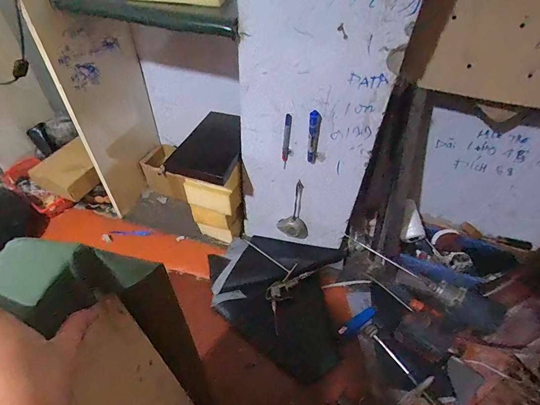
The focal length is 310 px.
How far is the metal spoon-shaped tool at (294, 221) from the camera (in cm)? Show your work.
Edge pixels: (298, 180), (304, 238)
True size parallel to the image plane ≈ 17.4 cm
Apparent size = √((304 - 298)² + (238 - 180)²) = 58 px
Distance from the camera = focal length × true size / apparent size = 310 × 17.4 / 58 = 93.0 cm
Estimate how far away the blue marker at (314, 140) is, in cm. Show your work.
Edge pixels: (316, 110), (311, 163)
True size parallel to the image plane ≈ 12.7 cm
Apparent size = √((316 - 311)² + (163 - 110)²) = 53 px
Distance from the camera = focal length × true size / apparent size = 310 × 12.7 / 53 = 74.3 cm
